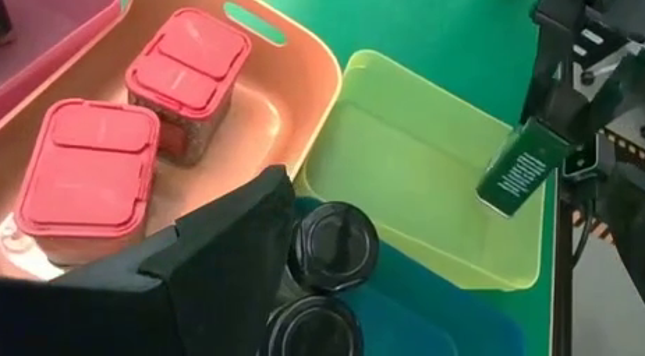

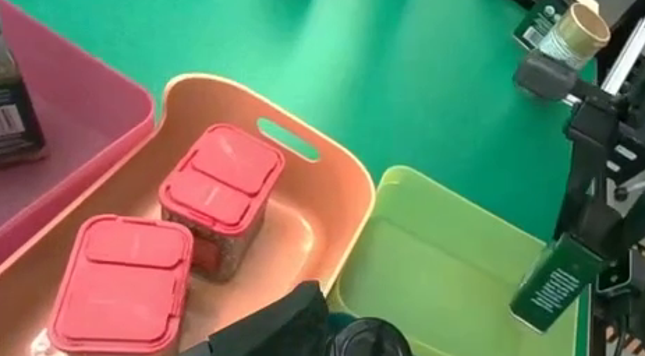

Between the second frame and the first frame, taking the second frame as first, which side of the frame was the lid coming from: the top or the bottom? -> the bottom
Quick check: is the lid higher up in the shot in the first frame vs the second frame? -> yes
